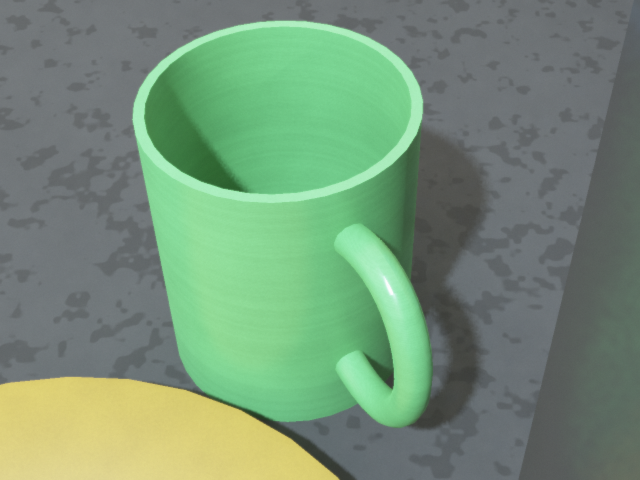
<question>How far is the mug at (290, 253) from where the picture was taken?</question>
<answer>25.4 cm</answer>
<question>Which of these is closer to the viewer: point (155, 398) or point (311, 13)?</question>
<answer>Point (155, 398)</answer>
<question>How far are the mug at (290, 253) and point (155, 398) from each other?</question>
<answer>7.6 cm</answer>
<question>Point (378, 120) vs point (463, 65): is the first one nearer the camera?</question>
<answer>Yes</answer>
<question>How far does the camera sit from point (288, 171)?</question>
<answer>33.5 cm</answer>
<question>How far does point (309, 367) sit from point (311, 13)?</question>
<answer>22.8 cm</answer>
